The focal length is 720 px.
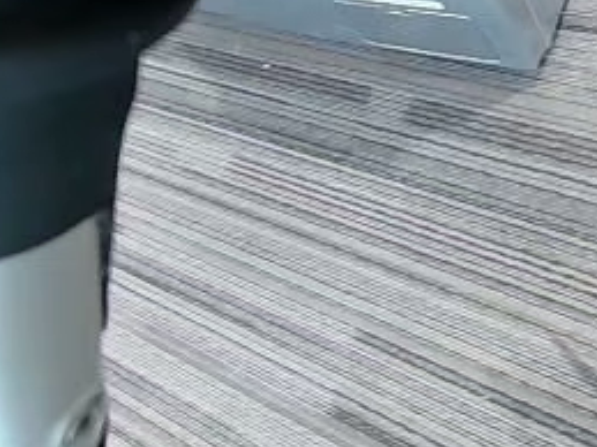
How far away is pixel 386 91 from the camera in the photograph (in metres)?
0.694

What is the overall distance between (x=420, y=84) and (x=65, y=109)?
64.0 cm

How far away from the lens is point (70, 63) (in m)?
0.061

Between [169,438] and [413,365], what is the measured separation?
0.864 feet

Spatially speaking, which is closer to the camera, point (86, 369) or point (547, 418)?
point (86, 369)

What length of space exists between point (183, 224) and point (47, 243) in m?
0.724

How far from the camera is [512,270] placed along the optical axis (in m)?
0.603

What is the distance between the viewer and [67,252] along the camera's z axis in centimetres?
7.7

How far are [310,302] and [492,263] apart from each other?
17.8 centimetres

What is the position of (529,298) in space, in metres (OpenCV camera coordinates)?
(0.191, 0.062, 0.594)

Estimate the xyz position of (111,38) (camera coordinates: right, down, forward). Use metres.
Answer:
(-0.016, -0.016, 0.064)

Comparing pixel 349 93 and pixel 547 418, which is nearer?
pixel 547 418

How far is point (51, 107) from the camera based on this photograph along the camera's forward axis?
0.208 feet

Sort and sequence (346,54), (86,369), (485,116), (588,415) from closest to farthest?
1. (86,369)
2. (588,415)
3. (485,116)
4. (346,54)

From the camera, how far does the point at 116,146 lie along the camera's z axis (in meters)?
0.076

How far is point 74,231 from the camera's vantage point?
0.249ft

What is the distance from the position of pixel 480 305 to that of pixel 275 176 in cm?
24.9

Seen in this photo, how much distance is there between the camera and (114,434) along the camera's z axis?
78.4 cm

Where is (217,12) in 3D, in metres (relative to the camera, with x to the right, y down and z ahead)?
(-0.090, -0.237, 0.807)

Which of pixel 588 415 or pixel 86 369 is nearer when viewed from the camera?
pixel 86 369

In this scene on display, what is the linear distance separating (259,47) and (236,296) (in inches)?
10.61

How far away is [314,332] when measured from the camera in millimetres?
688

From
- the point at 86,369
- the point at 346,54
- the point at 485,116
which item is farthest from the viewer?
the point at 346,54
